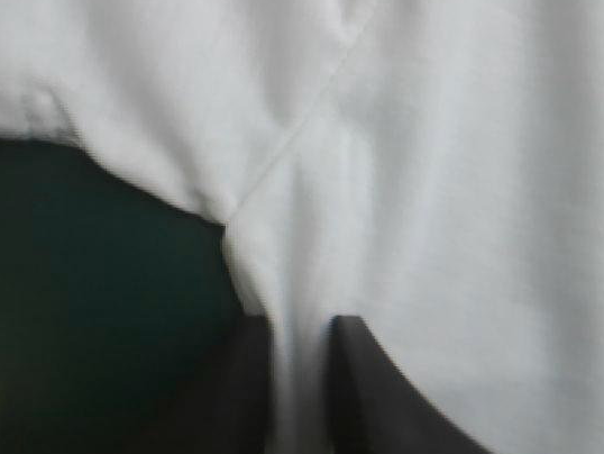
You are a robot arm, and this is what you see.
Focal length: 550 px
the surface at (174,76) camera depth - 12.7 cm.
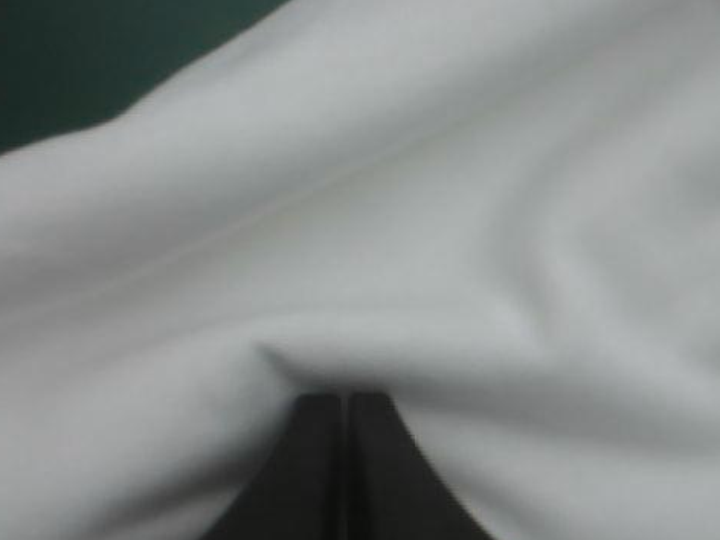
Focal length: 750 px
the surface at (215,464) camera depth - 11.9 cm.
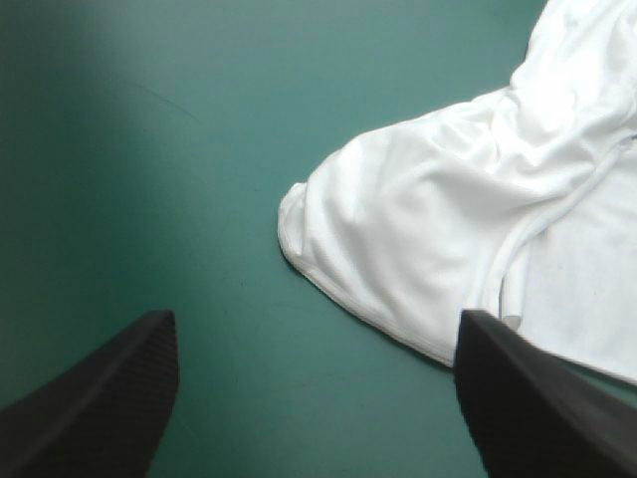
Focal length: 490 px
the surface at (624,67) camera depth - 36.0 cm.
